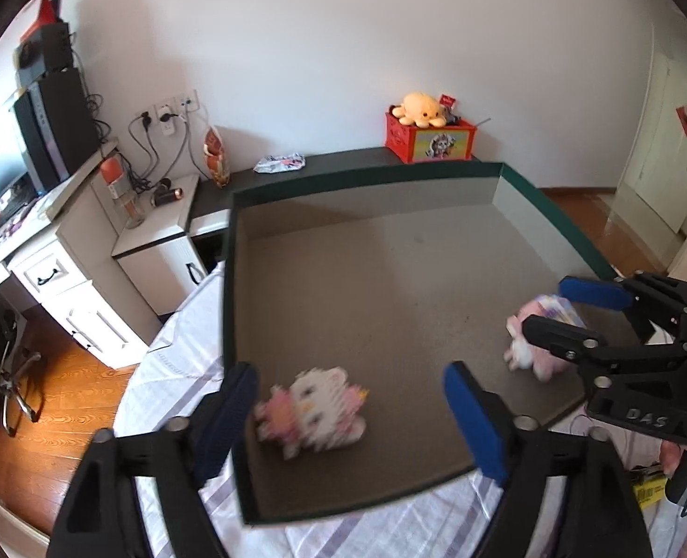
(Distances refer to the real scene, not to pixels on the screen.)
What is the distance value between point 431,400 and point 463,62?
138.6 cm

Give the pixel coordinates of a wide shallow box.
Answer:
(235, 261)

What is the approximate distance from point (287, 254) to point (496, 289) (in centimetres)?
18.0

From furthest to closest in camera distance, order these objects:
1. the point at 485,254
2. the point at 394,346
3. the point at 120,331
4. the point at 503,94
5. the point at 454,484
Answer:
1. the point at 503,94
2. the point at 120,331
3. the point at 485,254
4. the point at 394,346
5. the point at 454,484

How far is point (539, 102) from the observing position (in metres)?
1.12

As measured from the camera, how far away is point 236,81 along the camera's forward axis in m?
0.81

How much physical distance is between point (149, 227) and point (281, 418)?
36.46 inches

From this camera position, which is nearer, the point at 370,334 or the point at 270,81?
the point at 370,334

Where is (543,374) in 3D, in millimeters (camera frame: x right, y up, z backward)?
(136, -64, -153)

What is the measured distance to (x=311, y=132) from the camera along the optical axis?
41.60 inches

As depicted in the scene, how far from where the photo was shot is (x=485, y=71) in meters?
0.97

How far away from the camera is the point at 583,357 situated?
0.10 metres

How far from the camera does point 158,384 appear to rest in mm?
168

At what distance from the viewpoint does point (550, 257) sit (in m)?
0.23

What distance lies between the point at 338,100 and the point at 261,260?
1.01 metres

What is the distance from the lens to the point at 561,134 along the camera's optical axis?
51.59 inches

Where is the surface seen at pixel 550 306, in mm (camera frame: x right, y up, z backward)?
(147, -18, -165)

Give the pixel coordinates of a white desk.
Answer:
(75, 279)

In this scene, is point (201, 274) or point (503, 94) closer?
point (201, 274)

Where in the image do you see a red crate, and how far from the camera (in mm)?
(425, 139), 977 mm
